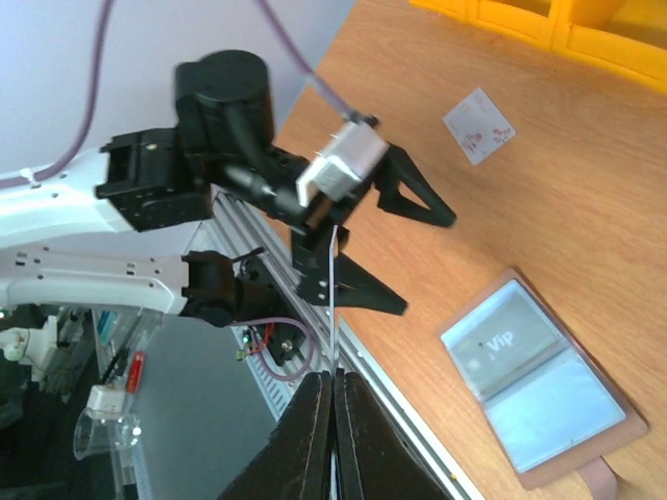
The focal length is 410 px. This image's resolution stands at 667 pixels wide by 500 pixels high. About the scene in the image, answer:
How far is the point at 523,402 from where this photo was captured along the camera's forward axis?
1.127 ft

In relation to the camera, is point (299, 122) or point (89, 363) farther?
point (89, 363)

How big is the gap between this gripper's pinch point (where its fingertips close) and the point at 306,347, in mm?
467

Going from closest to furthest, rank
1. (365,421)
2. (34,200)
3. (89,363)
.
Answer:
1. (365,421)
2. (34,200)
3. (89,363)

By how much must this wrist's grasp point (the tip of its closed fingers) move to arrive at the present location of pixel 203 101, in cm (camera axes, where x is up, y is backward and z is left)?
(13.2, -18.0, 8.6)

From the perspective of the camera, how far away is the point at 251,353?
586 millimetres

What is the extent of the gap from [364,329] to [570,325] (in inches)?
8.84

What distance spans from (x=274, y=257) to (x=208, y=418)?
28.2 centimetres

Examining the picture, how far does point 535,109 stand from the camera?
16.41 inches

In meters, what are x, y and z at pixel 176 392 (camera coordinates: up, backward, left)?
(-0.267, -0.750, 0.283)

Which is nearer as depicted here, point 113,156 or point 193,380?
point 113,156

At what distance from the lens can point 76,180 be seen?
330mm

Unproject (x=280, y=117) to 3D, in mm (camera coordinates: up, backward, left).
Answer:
(256, -807, 98)

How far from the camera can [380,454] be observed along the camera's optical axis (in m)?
0.057

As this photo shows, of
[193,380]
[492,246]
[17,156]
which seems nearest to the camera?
[492,246]

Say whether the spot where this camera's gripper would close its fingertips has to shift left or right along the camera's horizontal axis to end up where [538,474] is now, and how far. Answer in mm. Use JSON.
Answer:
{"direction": "right", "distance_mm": 165}

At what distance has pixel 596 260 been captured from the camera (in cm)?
34.4

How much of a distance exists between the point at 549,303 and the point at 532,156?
148mm

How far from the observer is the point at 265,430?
1.846 ft

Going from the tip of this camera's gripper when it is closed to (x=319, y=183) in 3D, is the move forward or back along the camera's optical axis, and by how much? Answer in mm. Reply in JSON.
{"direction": "forward", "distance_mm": 185}

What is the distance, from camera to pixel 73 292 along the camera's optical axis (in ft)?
1.442

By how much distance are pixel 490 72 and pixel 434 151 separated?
0.350ft

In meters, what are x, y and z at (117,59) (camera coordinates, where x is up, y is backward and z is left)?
(0.287, -0.622, 0.327)

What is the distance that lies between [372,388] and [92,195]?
343mm

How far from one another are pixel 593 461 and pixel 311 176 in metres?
0.303

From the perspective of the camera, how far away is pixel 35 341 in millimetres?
3322

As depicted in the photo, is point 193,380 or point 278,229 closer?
point 278,229
